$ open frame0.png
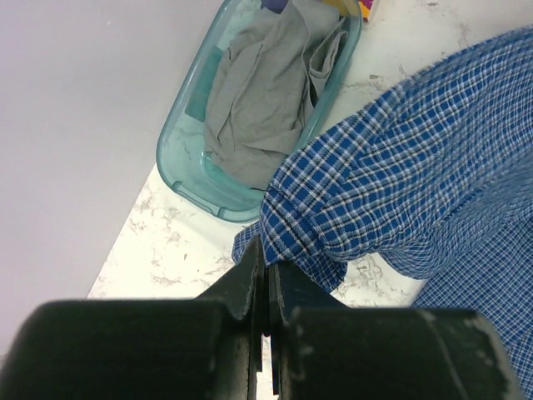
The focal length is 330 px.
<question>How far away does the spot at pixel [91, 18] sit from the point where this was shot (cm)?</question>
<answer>44.4 centimeters.</answer>
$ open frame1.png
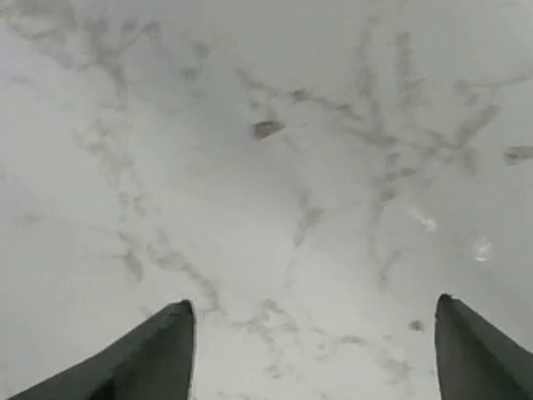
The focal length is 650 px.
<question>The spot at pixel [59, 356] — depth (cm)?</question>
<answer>26.2 centimeters.</answer>
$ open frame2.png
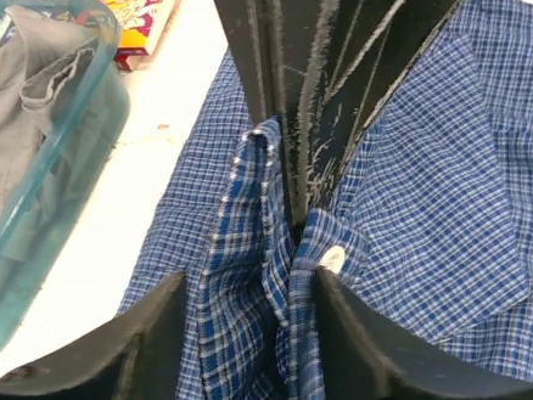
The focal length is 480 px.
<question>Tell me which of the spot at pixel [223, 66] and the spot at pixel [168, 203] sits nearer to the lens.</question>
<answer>The spot at pixel [168, 203].</answer>
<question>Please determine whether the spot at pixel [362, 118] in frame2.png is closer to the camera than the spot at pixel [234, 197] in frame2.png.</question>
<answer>Nope.</answer>
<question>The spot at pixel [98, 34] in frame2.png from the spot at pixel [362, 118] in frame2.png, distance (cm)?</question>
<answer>34.1 centimeters.</answer>
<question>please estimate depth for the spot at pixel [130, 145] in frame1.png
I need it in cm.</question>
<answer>22.4 centimeters.</answer>
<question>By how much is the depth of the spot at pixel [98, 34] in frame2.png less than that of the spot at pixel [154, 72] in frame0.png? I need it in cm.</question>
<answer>14.8 centimeters.</answer>
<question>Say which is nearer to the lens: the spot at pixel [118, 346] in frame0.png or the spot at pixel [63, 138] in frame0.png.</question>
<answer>The spot at pixel [118, 346] in frame0.png.</answer>
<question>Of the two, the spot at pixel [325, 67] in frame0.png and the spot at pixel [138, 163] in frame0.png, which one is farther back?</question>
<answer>The spot at pixel [138, 163] in frame0.png.</answer>
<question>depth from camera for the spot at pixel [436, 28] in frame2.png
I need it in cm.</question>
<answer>13.5 centimeters.</answer>
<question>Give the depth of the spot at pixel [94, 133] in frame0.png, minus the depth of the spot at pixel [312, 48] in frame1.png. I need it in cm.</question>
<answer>32.3 centimeters.</answer>
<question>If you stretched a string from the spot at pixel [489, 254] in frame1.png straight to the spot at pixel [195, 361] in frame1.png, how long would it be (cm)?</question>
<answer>12.1 centimeters.</answer>
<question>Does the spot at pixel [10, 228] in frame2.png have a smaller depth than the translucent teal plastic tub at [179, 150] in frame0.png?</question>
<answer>Yep.</answer>
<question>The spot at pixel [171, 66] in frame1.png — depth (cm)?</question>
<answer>21.3 centimeters.</answer>
